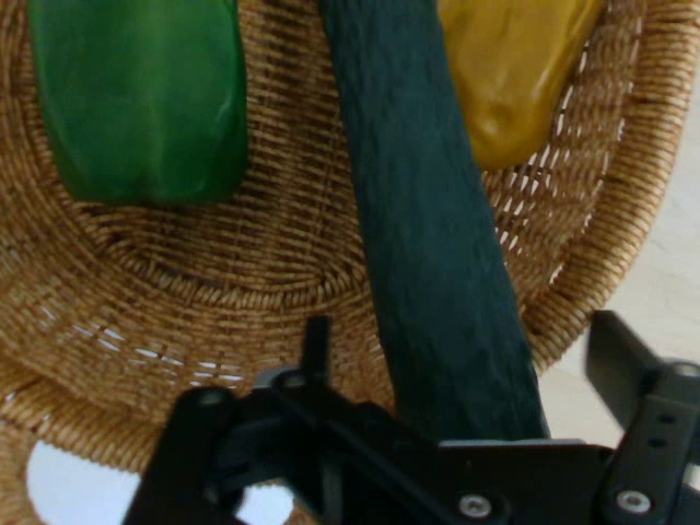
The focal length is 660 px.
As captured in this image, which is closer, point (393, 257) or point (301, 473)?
point (301, 473)

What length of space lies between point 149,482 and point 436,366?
0.080 meters

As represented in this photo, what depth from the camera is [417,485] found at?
100 millimetres

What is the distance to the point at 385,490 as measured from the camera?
107mm

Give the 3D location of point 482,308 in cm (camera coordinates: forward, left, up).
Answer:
(16.6, -3.3, -1.2)

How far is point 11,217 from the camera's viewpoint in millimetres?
237

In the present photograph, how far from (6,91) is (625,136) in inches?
8.46

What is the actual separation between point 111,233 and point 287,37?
3.92 inches

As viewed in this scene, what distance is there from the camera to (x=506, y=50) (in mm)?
212

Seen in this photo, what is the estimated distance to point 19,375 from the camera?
20.5 cm

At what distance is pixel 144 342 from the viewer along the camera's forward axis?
242mm

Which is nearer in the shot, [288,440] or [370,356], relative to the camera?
[288,440]

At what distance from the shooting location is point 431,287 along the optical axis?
167 mm

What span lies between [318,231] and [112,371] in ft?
0.295

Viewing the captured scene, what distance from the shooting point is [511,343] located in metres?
0.167

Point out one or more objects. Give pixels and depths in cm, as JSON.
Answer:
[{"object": "cucumber", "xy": [428, 219], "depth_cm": 16.8}]

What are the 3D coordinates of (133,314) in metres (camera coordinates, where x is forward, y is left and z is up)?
(0.245, 0.080, -0.020)

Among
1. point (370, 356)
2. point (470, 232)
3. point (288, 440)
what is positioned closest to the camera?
point (288, 440)
